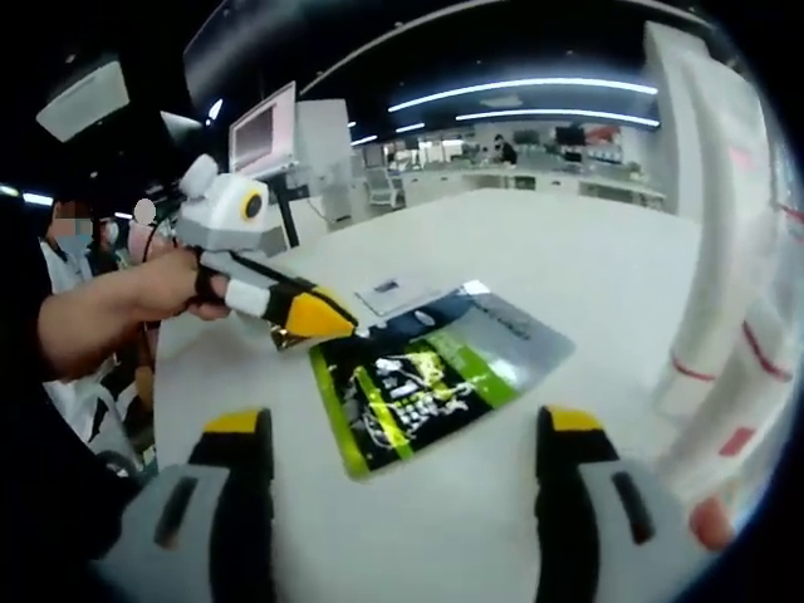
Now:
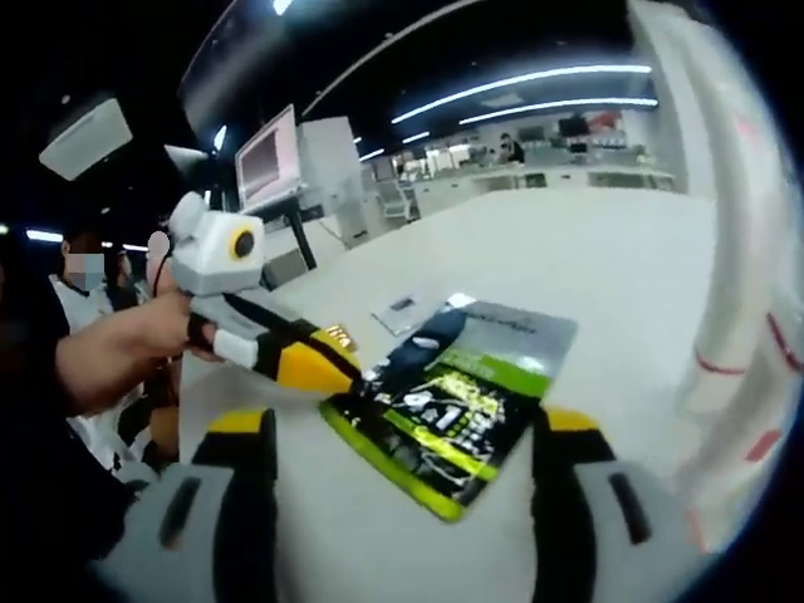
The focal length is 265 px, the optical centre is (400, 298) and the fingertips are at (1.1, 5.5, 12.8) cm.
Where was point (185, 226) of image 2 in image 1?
[198, 186]
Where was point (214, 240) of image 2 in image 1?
[228, 199]
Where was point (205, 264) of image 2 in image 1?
[219, 220]
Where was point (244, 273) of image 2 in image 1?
[250, 234]
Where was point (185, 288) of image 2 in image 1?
[194, 244]
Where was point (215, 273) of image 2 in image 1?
[227, 229]
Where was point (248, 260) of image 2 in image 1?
[254, 222]
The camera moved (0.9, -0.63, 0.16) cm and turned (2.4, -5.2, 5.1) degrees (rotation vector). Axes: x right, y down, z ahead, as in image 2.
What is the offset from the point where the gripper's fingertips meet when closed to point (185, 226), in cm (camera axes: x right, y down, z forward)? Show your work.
Same point in image 1: (198, 186)
Lens distortion: too large to triangulate
Depth ≈ 14.7 cm
Right of the camera ≈ -16.5 cm
Down from the camera ≈ -5.5 cm
From the fingertips = (right, down, depth) - fingertips = (-16.5, -5.5, 14.7) - (1.1, 5.5, 12.8) = (-17.6, -11.0, 1.9) cm
Would closing now pinch that exact spot? no
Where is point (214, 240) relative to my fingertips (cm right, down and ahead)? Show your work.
Same point in image 1: (228, 199)
Lens distortion: too large to triangulate
Depth ≈ 15.4 cm
Right of the camera ≈ -13.5 cm
Down from the camera ≈ -4.2 cm
From the fingertips = (right, down, depth) - fingertips = (-13.5, -4.2, 15.4) - (1.1, 5.5, 12.8) = (-14.6, -9.7, 2.6) cm
Would closing now pinch that exact spot? no
